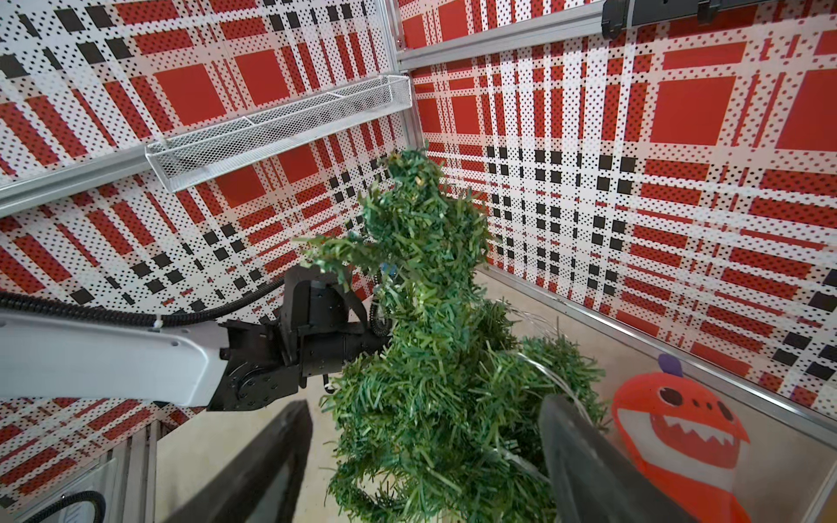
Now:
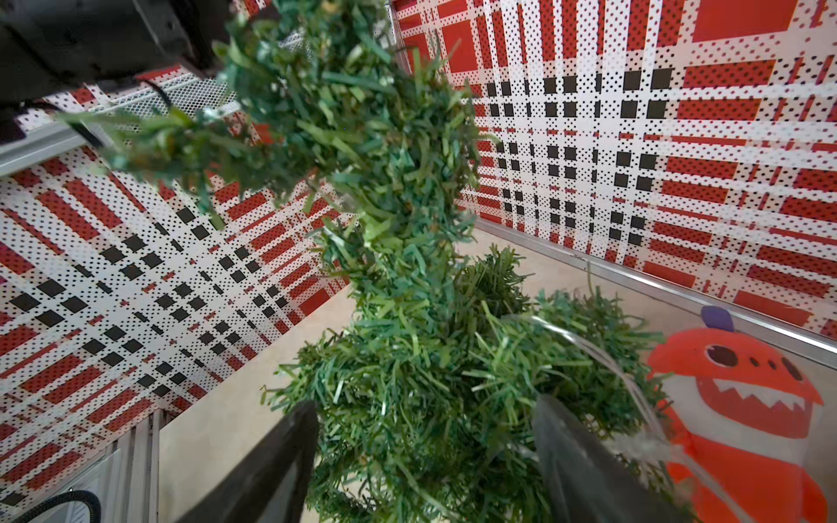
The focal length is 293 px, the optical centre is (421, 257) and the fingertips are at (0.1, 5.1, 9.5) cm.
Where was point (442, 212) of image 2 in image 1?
[466, 285]
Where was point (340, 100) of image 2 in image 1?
[418, 224]
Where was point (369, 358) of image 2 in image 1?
[405, 375]
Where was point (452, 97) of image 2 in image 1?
[477, 218]
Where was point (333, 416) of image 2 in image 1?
[368, 419]
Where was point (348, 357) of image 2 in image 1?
[388, 374]
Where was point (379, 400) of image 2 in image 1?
[405, 408]
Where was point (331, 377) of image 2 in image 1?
[374, 388]
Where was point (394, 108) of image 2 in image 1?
[445, 227]
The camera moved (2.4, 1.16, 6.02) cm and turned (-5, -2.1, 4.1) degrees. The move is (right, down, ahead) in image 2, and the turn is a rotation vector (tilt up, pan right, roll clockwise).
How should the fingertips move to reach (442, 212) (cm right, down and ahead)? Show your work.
In image 1: (466, 285)
Lens distortion: small, but non-square pixels can throw off triangulation
Estimated depth ≈ 10.3 cm
Right of the camera = (x − centre x) × depth ÷ focal length = (442 − 421) × 10.3 ÷ 293 = 0.7 cm
Down from the camera = (y − centre y) × depth ÷ focal length = (212 − 257) × 10.3 ÷ 293 = -1.6 cm
Offset = (right, down, depth) − fingertips = (0.7, -1.6, 10.3) − (0.1, 5.1, 9.5) = (0.6, -6.7, 0.8) cm
Would closing now pinch that exact spot? no
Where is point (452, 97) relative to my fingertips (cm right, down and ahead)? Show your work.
In image 1: (477, 218)
Lens distortion: small
With the camera's turn undone = (477, 218) rotated by (5, 2.1, -4.1) degrees = (485, 187)
Parallax in y = 187 − 97 = 90 px
Pixels from centre = 187 − 257 = -70 px
Depth = (focal length × move down − pixels from centre × move ahead) ÷ parallax = (293 × 1.16 − (-70) × 6.02) ÷ 90 = (339.88 − (-421.4)) ÷ 90 = 761.28 ÷ 90 = 8.5 cm
Right of the camera ≈ 0.9 cm
Down from the camera ≈ -4.3 cm
Offset = (right, down, depth) − fingertips = (0.9, -4.3, 8.5) − (0.1, 5.1, 9.5) = (0.8, -9.4, -1.0) cm
Would closing now pinch that exact spot? no
